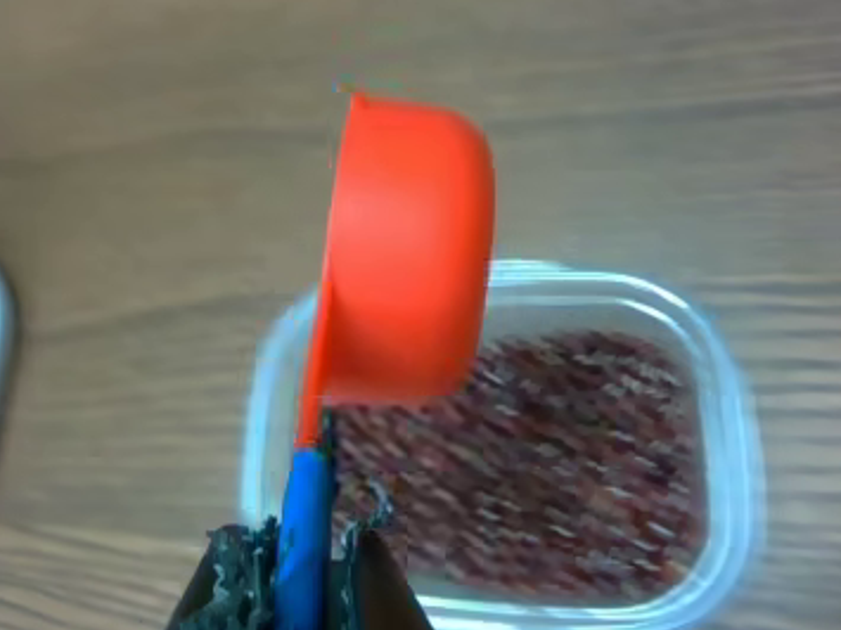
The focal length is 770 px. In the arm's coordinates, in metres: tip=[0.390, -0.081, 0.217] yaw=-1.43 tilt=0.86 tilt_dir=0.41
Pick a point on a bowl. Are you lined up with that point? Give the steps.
Bowl: pixel (550, 299)
Where the gripper would land if it went straight down: (324, 570)
Gap right in the picture ≈ 0.030 m
Gap up in the picture ≈ 0.092 m
Picture right, in the arm's axes = (cos(yaw), sin(yaw)) = (cos(-1.43), sin(-1.43)) = (0.140, -0.990)
Picture up, in the arm's axes = (-sin(yaw), cos(yaw)) = (0.990, 0.140)
Move = gap right * picture right + gap up * picture up = 0.030 * (0.140, -0.990) + 0.092 * (0.990, 0.140) = (0.095, -0.017) m
Goal = tip + move = (0.390, -0.081) + (0.095, -0.017) = (0.485, -0.098) m
Length of the move = sqrt(0.095^2 + (-0.017)^2) = 0.097 m
Lined up (within 0.02 m)? 0.097 >= 0.02, so no
